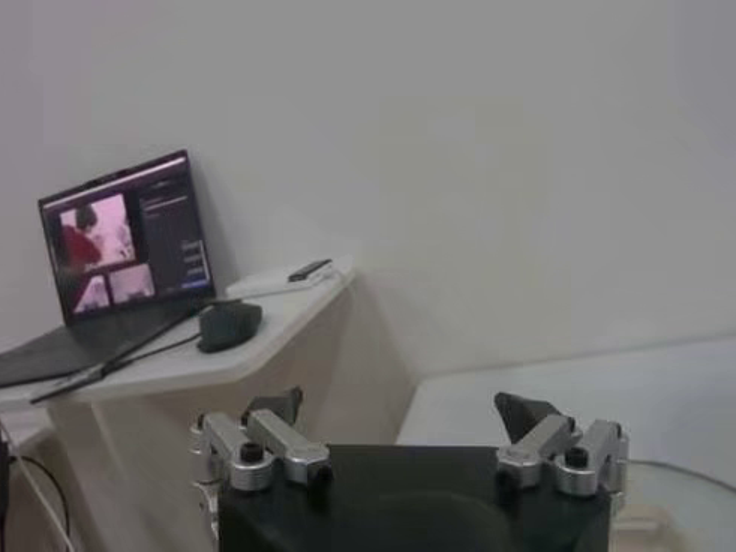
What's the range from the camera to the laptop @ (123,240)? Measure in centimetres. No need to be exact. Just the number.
87
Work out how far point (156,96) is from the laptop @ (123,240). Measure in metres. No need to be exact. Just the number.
0.25
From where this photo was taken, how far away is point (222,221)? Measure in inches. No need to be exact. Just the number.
33
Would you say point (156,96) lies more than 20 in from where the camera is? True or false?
True
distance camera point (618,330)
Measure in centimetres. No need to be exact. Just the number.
68
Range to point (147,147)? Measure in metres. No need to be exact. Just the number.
0.84
